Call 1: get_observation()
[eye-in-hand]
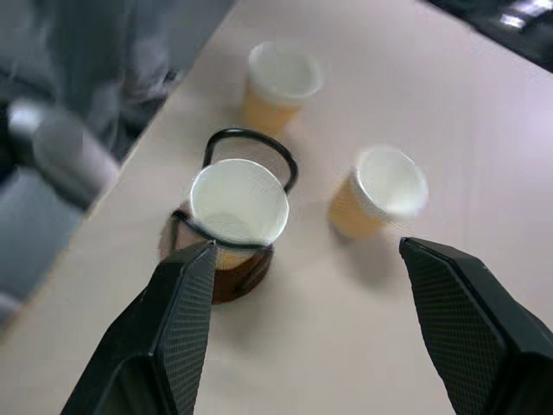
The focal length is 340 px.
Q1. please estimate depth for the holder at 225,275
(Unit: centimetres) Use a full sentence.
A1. The scene depth at the holder at 225,275 is 31.0 cm.

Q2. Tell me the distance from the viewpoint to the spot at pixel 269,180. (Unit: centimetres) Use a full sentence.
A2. The camera's distance to the spot at pixel 269,180 comes out to 26.1 cm.

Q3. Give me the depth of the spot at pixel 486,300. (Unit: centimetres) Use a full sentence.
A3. The spot at pixel 486,300 has a depth from the camera of 6.7 cm.

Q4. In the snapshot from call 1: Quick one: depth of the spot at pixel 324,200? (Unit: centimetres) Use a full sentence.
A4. In camera coordinates, the spot at pixel 324,200 has a depth of 38.3 cm.

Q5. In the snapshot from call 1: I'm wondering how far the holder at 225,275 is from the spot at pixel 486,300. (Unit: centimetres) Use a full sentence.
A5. Taking depth into account, the spot at pixel 486,300 and the holder at 225,275 are 26.1 cm apart.

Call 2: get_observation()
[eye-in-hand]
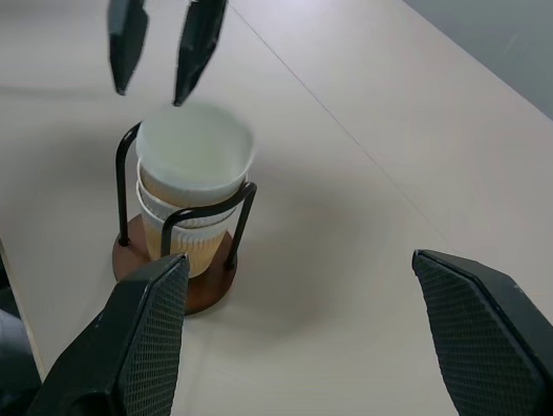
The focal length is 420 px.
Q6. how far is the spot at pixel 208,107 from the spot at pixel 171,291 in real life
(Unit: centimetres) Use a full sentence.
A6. Measured in 3D, the distance from the spot at pixel 171,291 to the spot at pixel 208,107 is 19.3 cm.

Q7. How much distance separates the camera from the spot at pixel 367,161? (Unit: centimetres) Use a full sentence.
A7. In this image, the depth of the spot at pixel 367,161 is roughly 51.6 cm.

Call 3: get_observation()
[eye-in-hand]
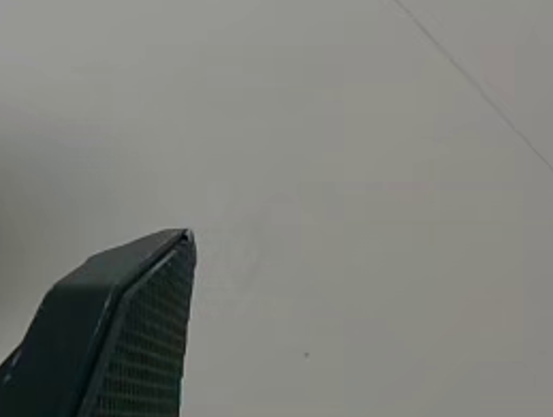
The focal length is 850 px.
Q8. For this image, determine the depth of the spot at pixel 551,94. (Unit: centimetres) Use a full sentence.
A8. Measured from the camera, the spot at pixel 551,94 is 36.5 cm away.

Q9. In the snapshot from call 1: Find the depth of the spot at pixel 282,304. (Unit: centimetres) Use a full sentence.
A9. The spot at pixel 282,304 lies at roughly 32.3 cm from the camera.

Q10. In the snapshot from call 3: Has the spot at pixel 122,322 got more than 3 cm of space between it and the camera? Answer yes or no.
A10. Yes.

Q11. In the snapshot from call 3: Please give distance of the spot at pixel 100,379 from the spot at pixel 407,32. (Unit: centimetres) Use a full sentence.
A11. The segment joining the spot at pixel 100,379 and the spot at pixel 407,32 has a length of 32.4 cm.

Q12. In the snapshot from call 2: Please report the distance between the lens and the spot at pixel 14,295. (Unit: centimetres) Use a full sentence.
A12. The photo places the spot at pixel 14,295 at a depth of 30.7 cm.

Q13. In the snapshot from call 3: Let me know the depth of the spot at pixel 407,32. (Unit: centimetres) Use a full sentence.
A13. The spot at pixel 407,32 sits 37.2 cm from the camera.

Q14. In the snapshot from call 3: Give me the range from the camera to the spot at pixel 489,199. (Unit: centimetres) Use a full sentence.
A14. Judging by eye, the spot at pixel 489,199 is 33.0 cm from the camera.

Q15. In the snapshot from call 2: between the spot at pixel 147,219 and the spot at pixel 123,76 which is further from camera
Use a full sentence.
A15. Looking at the spot at pixel 147,219 and the spot at pixel 123,76, the one further back is the spot at pixel 147,219.

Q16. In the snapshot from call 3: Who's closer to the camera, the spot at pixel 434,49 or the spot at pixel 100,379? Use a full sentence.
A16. Comparing how far the spot at pixel 434,49 and the spot at pixel 100,379 are from the camera, the nearer is the spot at pixel 100,379.

